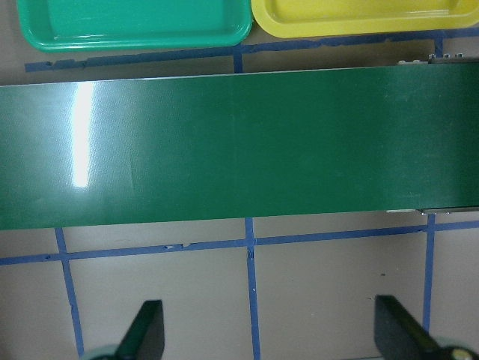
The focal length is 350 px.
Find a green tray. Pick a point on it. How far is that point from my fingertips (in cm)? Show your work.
Where the fingertips would meet: at (267, 308), depth ~ 16.0 cm
Green tray: at (55, 25), depth ~ 39.2 cm
Forward = object depth - fingertip depth = 39.2 - 16.0 = 23.2 cm
Right of the fingertips ~ -22.5 cm
Down from the fingertips ~ -23.3 cm
Straight-line distance = sqrt(forward**2 + right**2 + down**2) = sqrt(23.2**2 + (-22.5)**2 + (-23.3)**2) = 39.8 cm
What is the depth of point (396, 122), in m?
0.354
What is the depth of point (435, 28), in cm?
37.4
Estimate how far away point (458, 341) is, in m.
0.493
